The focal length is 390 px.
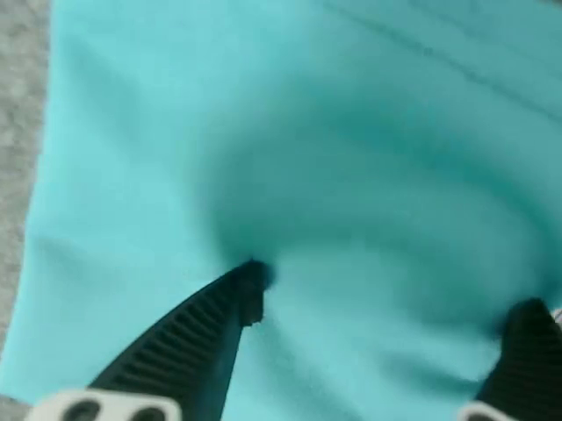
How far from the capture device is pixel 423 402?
0.138 m

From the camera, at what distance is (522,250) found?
0.372 ft

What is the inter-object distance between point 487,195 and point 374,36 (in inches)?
2.09

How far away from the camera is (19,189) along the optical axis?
0.432 ft

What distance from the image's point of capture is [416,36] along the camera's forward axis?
104 millimetres

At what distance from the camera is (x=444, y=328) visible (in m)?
0.123

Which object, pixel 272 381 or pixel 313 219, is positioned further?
pixel 272 381

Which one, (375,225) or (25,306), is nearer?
(375,225)

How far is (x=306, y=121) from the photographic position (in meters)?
0.111

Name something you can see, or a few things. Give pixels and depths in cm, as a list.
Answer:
- teal shirt (352,132): 11.2 cm

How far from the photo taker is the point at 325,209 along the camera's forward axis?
11.7cm

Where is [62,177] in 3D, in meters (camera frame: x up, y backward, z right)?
(0.010, -0.121, -0.069)

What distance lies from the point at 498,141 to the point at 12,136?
14.7cm

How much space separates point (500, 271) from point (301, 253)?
0.058 meters

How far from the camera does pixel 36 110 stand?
12.2cm

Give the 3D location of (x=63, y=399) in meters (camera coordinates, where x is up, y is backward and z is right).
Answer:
(-0.034, -0.071, -0.041)

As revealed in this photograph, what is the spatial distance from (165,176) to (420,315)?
0.291ft
